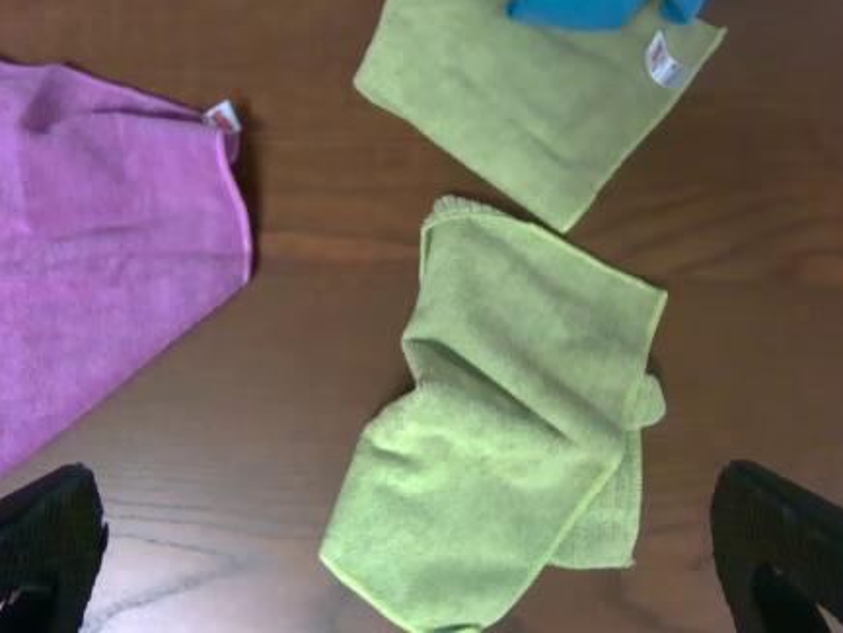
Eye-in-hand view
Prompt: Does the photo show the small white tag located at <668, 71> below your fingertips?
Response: Nope.

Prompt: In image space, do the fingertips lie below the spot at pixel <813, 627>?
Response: Nope.

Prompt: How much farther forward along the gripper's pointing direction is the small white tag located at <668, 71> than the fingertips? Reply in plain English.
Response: Ignoring sideways offset, the small white tag located at <668, 71> is ahead of the fingertips along the gripper's axis by 14.4 in.

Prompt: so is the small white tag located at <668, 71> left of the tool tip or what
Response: Nope.

